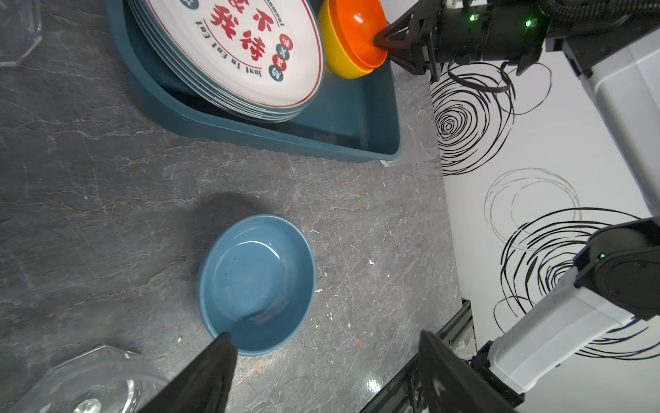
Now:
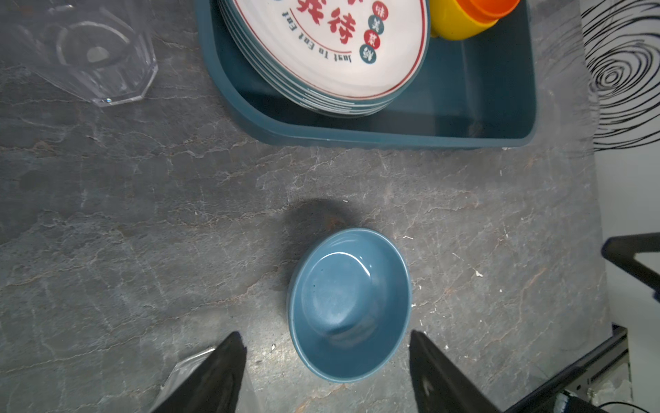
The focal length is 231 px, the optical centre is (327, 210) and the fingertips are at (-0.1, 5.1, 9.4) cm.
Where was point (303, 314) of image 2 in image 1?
[215, 302]
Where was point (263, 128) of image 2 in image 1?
[176, 111]
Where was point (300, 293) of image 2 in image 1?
[210, 281]
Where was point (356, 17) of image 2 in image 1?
[265, 42]
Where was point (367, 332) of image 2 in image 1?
[276, 312]
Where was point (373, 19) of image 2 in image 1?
[280, 47]
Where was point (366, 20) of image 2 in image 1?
[274, 46]
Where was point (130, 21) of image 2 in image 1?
out of view
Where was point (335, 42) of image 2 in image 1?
[246, 57]
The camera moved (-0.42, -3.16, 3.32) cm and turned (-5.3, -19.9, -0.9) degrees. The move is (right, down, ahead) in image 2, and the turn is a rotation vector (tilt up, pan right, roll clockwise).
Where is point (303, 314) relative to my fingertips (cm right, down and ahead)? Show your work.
In image 1: (215, 302)
Lens distortion: small
Corrected for the turn = (215, 302) rotated by (5.3, 19.9, 0.9) degrees = (304, 270)
Parallax in y = 270 − 314 = -44 px
Pixels from centre = 270 − 210 = 60 px
Depth = (focal length × move down − pixels from centre × move ahead) ÷ parallax = (231 × (-3.16) − 60 × 3.32) ÷ (-44) = (-729.96 − 199.2) ÷ (-44) = -929.16 ÷ (-44) = 21.1 cm
Right of the camera ≈ -2.2 cm
Down from the camera ≈ 8.8 cm
Offset = (right, down, depth) − fingertips = (-2.2, 8.8, 21.1) − (-0.1, 5.1, 9.4) = (-2.1, 3.7, 11.7) cm
Between the fingers? no
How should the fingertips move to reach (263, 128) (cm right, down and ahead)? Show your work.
In image 1: (176, 111)
Lens distortion: small, but non-square pixels can throw off triangulation
Depth by eye ≈ 13.8 cm
Right of the camera ≈ -3.8 cm
Down from the camera ≈ -4.6 cm
Offset = (right, down, depth) − fingertips = (-3.8, -4.6, 13.8) − (-0.1, 5.1, 9.4) = (-3.7, -9.7, 4.4) cm
Between the fingers? no
